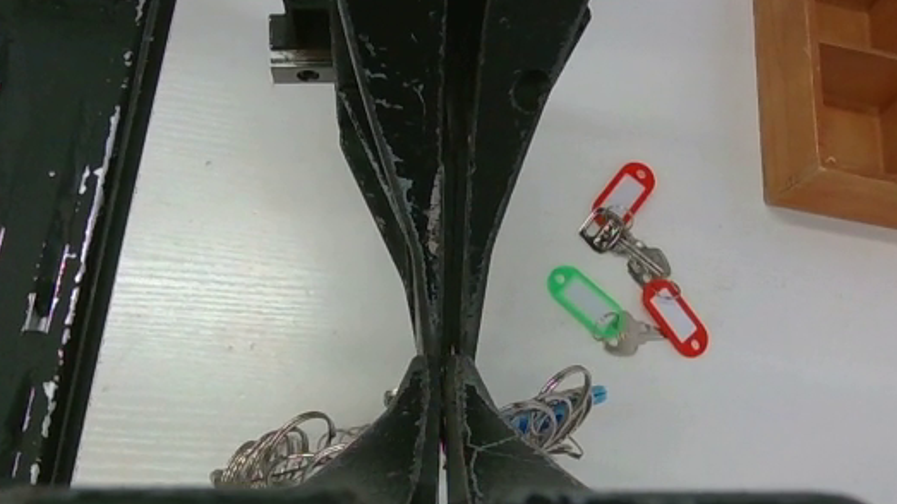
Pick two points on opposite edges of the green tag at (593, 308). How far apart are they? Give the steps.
Physical span ≈ 4.9 cm
Opposite edges: (553, 270), (619, 333)
Apparent span = sqrt((619 - 553)^2 + (333 - 270)^2) = 91 px
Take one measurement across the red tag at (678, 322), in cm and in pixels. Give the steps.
Physical span ≈ 4.8 cm
Opposite edges: (651, 281), (699, 354)
Apparent span = sqrt((699 - 651)^2 + (354 - 281)^2) = 87 px
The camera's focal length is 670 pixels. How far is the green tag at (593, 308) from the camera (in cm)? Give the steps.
Depth = focal length * physical span / apparent span = 670 * 4.9 / 91 = 36.1 cm
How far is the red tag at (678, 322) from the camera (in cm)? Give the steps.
Depth = focal length * physical span / apparent span = 670 * 4.8 / 87 = 37.0 cm
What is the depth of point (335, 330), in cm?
33.3
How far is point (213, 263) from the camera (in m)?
0.332
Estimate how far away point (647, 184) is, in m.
0.389
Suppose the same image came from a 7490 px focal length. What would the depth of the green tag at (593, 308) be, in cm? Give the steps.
Depth = focal length * physical span / apparent span = 7490 * 4.9 / 91 = 403.3 cm
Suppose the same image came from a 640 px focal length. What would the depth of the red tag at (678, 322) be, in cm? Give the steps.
Depth = focal length * physical span / apparent span = 640 * 4.8 / 87 = 35.3 cm
